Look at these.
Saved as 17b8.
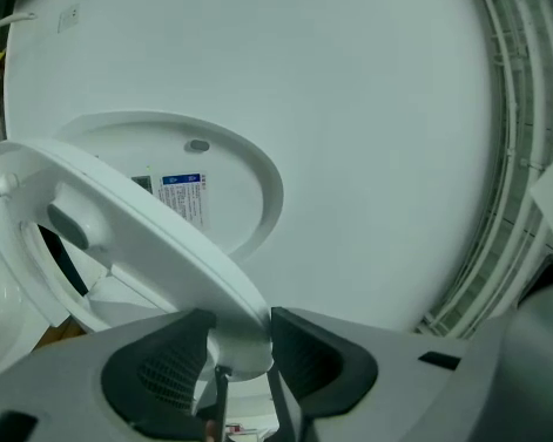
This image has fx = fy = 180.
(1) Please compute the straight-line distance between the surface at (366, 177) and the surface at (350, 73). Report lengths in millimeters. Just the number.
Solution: 305
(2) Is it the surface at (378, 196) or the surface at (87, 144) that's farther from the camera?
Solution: surface at (378, 196)
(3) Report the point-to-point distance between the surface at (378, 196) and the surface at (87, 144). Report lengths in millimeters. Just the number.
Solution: 804
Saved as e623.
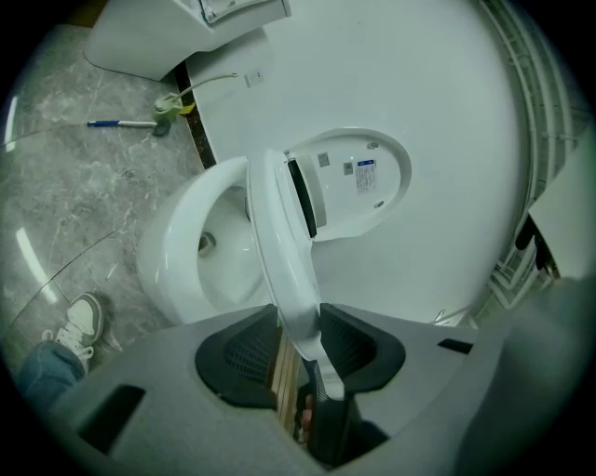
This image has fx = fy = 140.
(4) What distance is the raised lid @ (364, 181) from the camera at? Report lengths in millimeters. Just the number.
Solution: 546
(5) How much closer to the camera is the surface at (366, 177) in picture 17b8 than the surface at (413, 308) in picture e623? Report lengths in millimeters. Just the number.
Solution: 538
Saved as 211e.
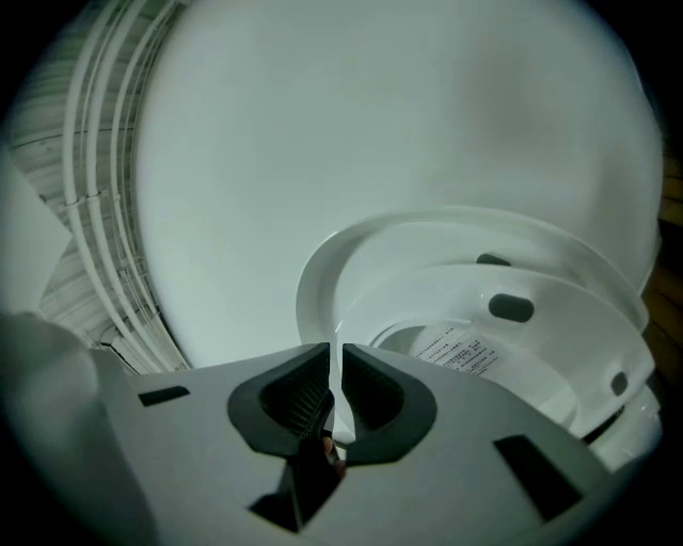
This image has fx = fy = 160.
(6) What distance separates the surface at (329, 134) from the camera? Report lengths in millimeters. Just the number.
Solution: 178
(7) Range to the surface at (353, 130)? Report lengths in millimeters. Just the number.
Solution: 167
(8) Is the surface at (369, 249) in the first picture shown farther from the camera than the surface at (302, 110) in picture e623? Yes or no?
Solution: Yes.
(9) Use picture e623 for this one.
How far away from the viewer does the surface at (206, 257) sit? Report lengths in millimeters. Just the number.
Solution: 444
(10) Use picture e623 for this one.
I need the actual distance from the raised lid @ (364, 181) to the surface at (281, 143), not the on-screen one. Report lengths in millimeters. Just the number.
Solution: 413
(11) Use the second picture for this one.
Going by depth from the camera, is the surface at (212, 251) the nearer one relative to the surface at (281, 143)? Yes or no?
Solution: Yes.
